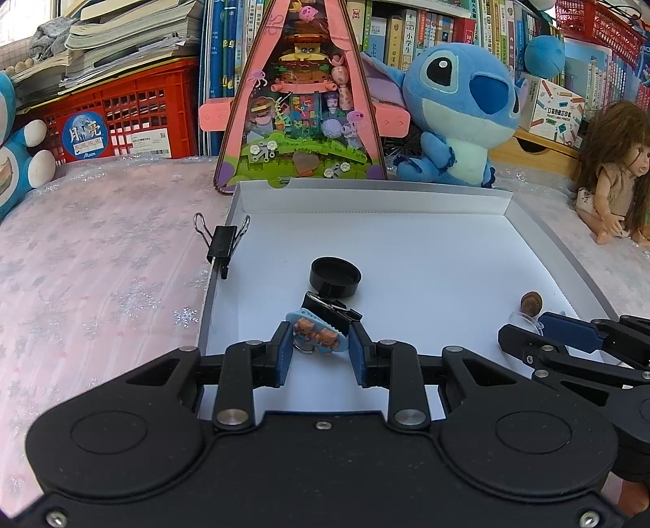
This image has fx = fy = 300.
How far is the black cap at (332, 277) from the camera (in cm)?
19.6
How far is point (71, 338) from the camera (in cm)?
15.2
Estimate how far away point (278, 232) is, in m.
0.254
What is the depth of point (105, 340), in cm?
15.7
